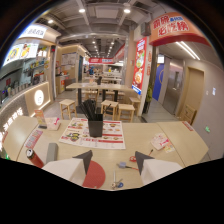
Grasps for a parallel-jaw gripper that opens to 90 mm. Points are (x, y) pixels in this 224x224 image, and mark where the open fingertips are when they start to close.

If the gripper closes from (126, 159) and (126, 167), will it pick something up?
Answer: No

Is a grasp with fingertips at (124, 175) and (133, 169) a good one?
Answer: No

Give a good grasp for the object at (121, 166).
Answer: [[117, 168], [126, 162]]

